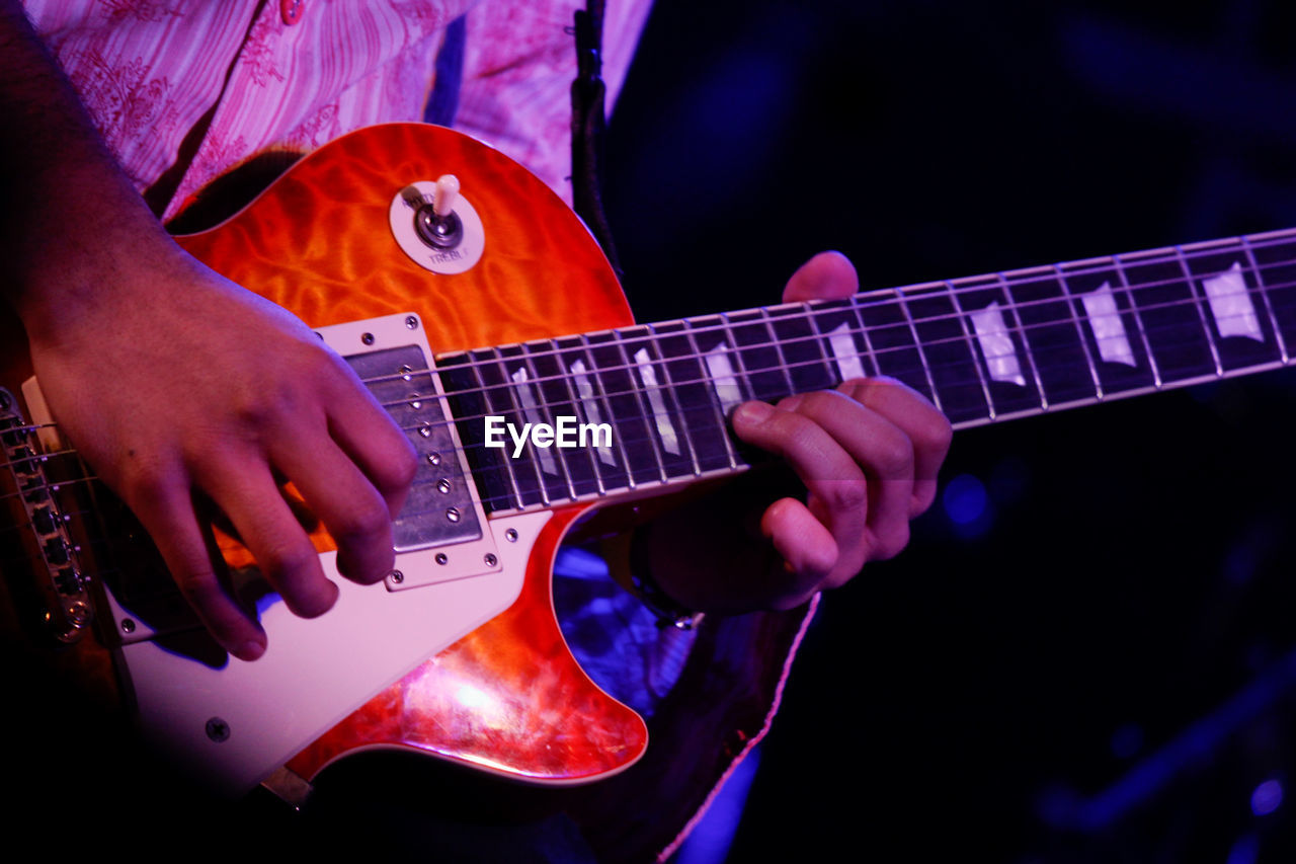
Input: Compute the norm of the vector from the surface at (1,486) to the white pickguard at (314,663). Give it in inches.
Output: 4.5 inches
Input: The white pickguard is how far from the camera? Give it in inches.
Output: 11.9 inches
Input: what is distance between the surface at (290,574) and the surface at (167,663)
Give it in inches.
Output: 3.3 inches
Input: Given the surface at (167,663) and the surface at (290,574), return the one farther from the camera.
Output: The surface at (167,663)
Input: Find the distance between the surface at (1,486) and the camera. Give it in inches.
Output: 11.1 inches
